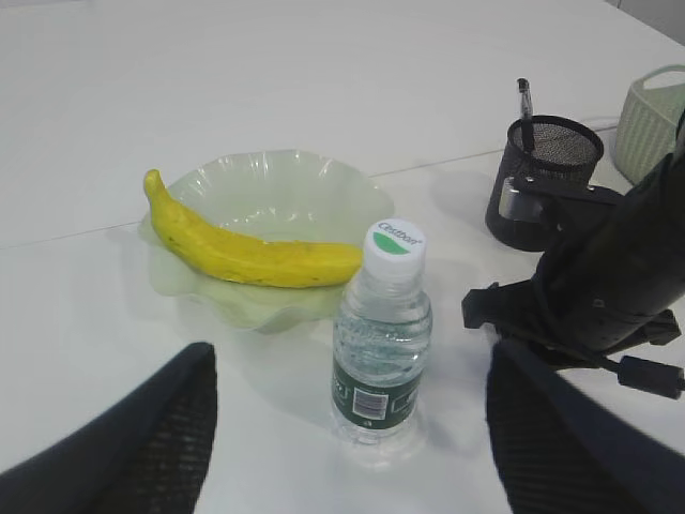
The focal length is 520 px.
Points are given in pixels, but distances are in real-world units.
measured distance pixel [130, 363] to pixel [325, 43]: 62 centimetres
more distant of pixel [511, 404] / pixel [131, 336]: Pixel [131, 336]
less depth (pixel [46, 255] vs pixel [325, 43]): Pixel [46, 255]
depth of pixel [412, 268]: 26 centimetres
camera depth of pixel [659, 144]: 55 centimetres
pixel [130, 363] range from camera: 41 centimetres
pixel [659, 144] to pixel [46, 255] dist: 62 centimetres
